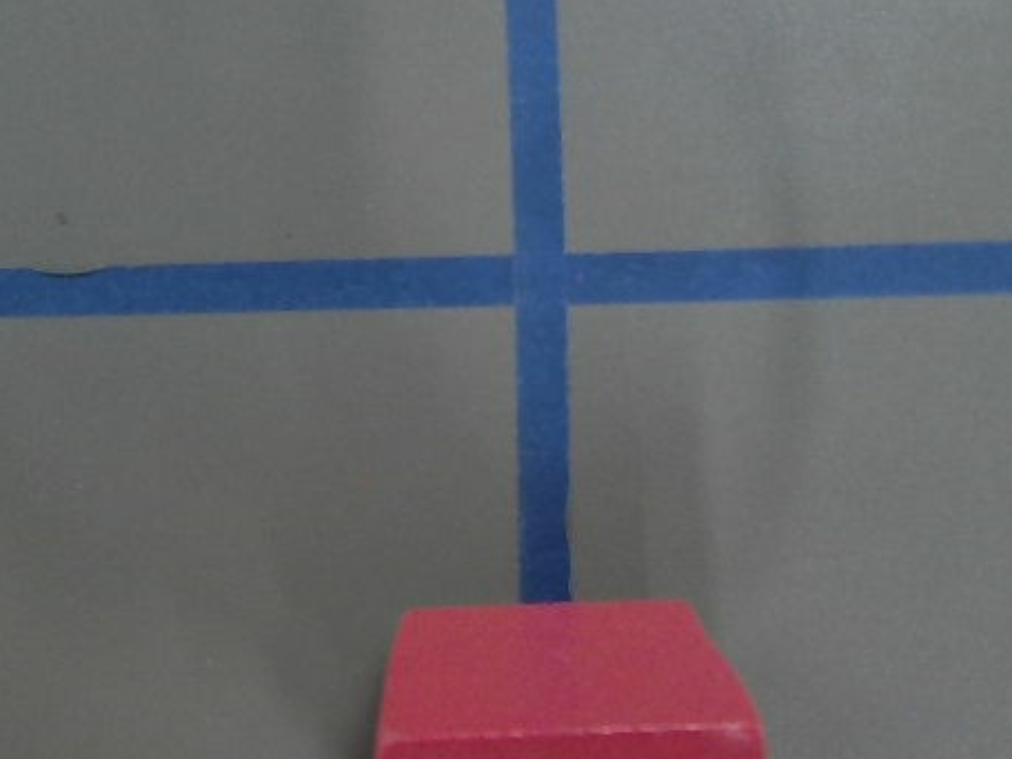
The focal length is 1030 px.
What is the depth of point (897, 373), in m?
0.20
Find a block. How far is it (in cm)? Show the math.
Location: (547, 731)
Edges: (378, 732), (762, 732)
Span in pixels = 762 - 378 = 384 px
Real span ≈ 5.0 cm
Depth = focal length * real span / span in pixels = 1030 * 5.0 / 384 = 13.4 cm
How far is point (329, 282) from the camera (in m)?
0.20
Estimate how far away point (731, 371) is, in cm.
19.8
